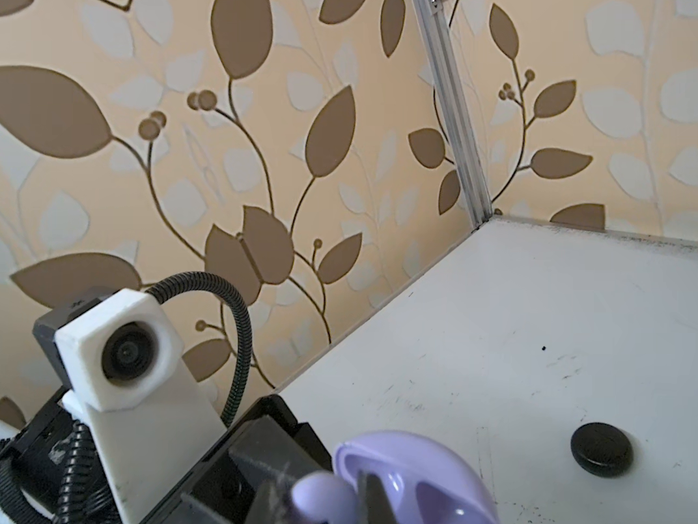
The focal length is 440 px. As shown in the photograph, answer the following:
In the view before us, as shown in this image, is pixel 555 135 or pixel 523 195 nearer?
pixel 555 135

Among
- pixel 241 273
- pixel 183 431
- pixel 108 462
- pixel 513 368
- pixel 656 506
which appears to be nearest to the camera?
pixel 108 462

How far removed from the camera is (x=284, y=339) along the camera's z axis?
2.493 ft

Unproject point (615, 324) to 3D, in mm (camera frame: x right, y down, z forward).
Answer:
(322, 71, 562)

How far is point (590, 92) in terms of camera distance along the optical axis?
0.658 metres

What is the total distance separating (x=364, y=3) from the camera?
726mm

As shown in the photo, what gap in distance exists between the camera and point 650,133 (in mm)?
626

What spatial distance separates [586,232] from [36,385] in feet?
2.761

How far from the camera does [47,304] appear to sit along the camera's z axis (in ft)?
1.803

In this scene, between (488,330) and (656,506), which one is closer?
(656,506)

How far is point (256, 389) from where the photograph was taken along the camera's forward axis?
74.4 cm

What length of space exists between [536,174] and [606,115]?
0.524ft

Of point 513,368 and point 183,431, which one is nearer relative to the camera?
point 183,431

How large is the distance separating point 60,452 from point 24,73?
48.5 cm

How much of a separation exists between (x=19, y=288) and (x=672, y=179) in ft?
2.880

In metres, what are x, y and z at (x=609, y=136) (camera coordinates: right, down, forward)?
(0.378, -0.173, 0.670)

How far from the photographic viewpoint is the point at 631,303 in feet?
1.907

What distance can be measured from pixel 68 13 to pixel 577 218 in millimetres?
811

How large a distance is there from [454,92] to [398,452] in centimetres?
81.4

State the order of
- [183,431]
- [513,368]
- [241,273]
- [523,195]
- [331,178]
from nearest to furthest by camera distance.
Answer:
[183,431] < [513,368] < [241,273] < [331,178] < [523,195]

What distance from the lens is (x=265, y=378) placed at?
29.64 inches

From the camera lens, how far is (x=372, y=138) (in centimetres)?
78.4

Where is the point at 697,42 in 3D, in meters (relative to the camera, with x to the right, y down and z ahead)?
(0.401, -0.240, 0.536)
